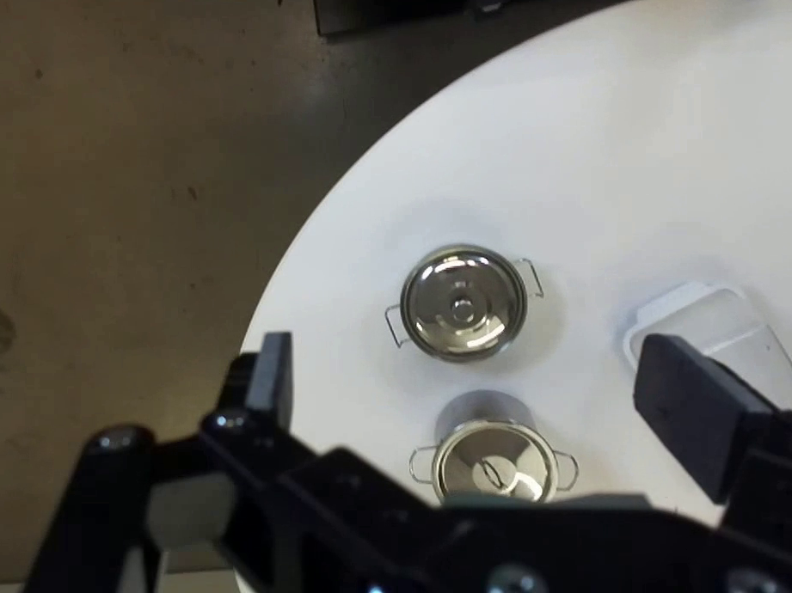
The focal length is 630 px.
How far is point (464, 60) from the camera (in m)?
1.293
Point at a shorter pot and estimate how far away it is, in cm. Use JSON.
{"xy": [494, 458], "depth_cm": 48.1}
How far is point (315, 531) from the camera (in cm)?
9.0
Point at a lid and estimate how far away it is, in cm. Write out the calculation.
Location: (463, 295)
Edges: (401, 302), (525, 302)
Apparent size = 525 − 401 = 124 px
Real size ≈ 9.4 cm
Distance from the camera = focal length × real size / apparent size = 630 × 9.4 / 124 = 47.8 cm
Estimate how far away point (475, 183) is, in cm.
50.8
